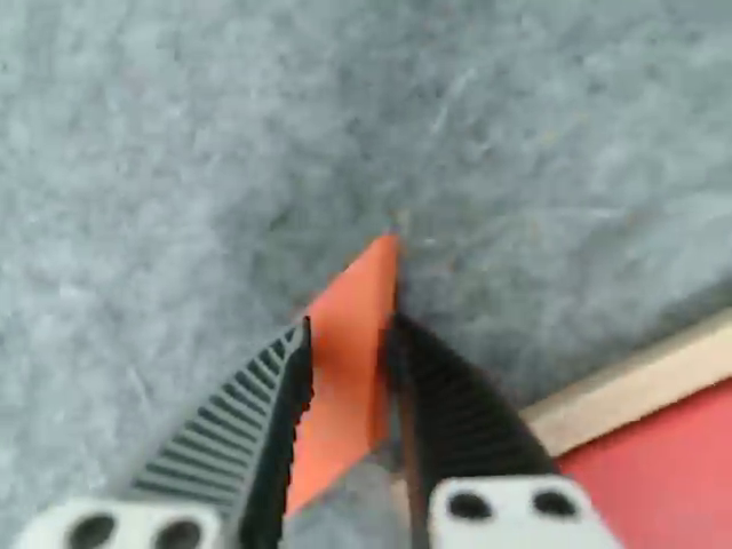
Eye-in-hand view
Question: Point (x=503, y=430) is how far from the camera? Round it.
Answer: ~0.09 m

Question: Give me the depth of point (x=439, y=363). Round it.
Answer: ~0.11 m

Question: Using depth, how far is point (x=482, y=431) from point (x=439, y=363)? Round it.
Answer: ~0.02 m

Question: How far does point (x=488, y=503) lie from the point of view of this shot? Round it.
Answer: ~0.07 m

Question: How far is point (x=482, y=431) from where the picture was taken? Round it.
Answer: ~0.09 m

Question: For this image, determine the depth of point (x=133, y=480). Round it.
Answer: ~0.08 m

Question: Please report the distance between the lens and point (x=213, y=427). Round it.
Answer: ~0.09 m

